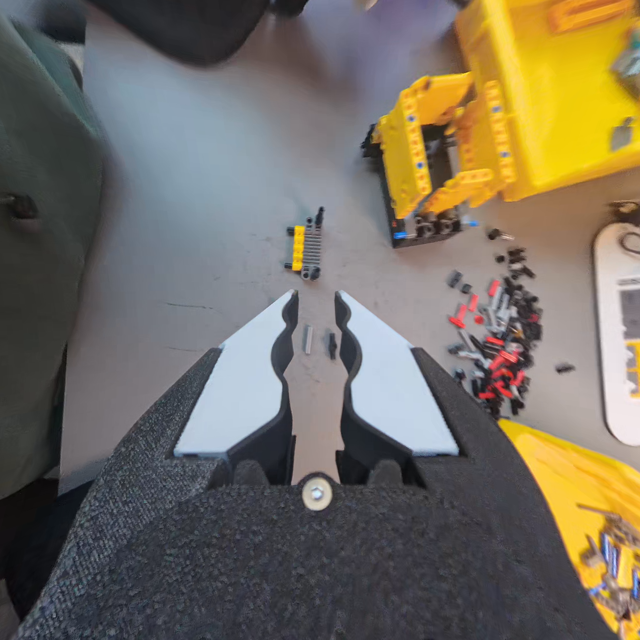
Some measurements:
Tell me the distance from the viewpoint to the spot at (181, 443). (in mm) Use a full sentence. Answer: Seen from the camera, the spot at (181, 443) lies at a depth of 64 millimetres.
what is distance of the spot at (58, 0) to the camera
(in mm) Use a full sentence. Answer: The spot at (58, 0) has a depth from the camera of 262 millimetres.
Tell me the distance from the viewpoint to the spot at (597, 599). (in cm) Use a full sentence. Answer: The spot at (597, 599) has a depth from the camera of 25.3 centimetres.
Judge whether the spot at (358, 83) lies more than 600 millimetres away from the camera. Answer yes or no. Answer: no
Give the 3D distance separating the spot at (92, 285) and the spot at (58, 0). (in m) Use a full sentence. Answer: Measured point to point, the spot at (92, 285) and the spot at (58, 0) are 0.294 metres apart.
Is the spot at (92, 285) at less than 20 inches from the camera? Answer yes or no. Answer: yes
